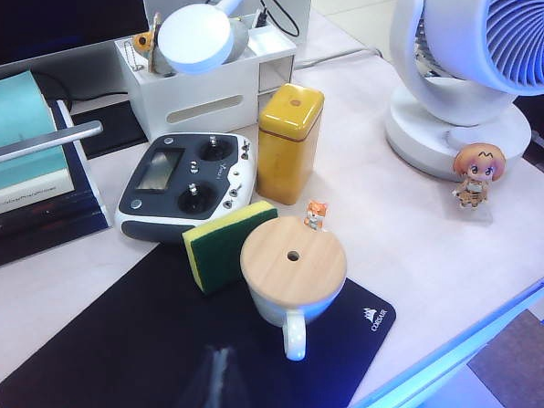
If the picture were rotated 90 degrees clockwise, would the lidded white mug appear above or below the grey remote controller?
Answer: Below
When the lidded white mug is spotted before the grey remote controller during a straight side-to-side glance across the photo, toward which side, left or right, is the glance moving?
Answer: Left
